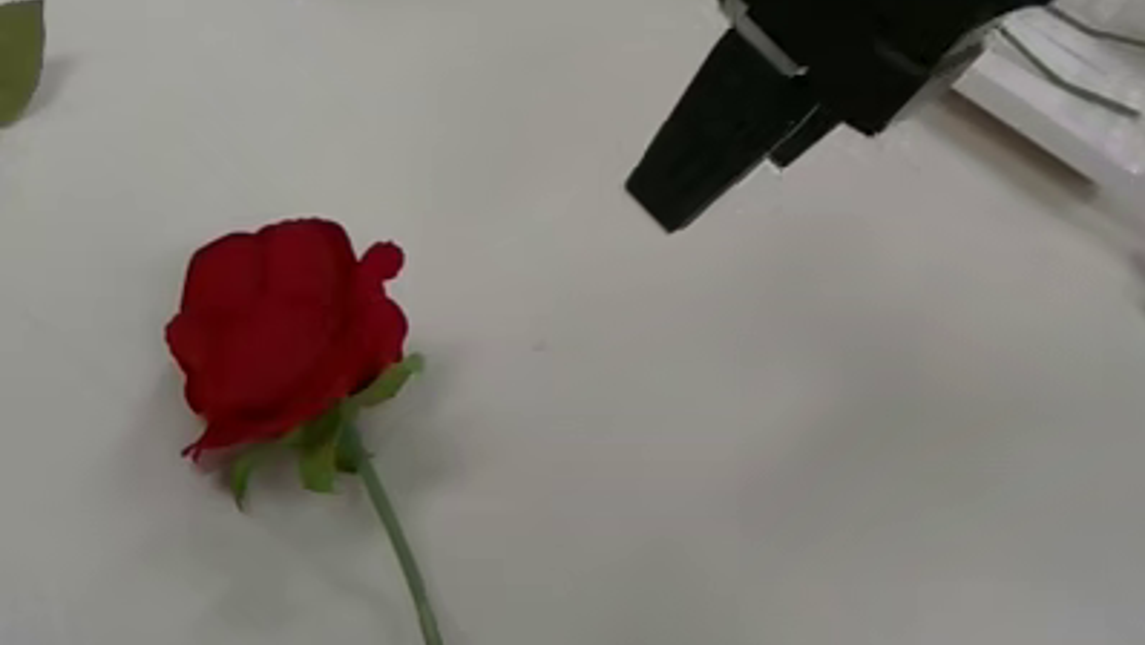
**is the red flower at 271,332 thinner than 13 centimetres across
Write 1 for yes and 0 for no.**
1

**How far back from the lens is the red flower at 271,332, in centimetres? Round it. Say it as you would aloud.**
Thirty-six centimetres.

